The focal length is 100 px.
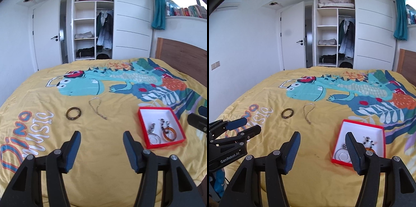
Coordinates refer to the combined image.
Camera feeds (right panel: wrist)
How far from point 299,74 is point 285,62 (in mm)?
1496

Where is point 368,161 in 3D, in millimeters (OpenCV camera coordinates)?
(50, 53, 67)

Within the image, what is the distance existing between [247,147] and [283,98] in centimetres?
43.3

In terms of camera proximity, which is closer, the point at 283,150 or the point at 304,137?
the point at 283,150

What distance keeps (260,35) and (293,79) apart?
165.4cm

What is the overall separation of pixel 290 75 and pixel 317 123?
35.25 inches

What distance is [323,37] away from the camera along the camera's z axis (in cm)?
176.2

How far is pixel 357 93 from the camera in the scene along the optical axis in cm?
67.5

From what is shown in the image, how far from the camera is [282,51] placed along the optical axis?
2.197 metres

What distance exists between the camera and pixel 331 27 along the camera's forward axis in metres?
1.354

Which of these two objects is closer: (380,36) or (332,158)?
(332,158)

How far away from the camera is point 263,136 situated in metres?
0.414

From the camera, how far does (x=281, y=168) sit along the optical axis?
6.9cm

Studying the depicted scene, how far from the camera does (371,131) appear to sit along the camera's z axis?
38.8 centimetres

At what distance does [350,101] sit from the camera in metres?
0.601

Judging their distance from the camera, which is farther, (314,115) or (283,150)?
(314,115)

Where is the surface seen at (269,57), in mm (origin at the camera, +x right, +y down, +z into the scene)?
(-1055, -1098, 2020)
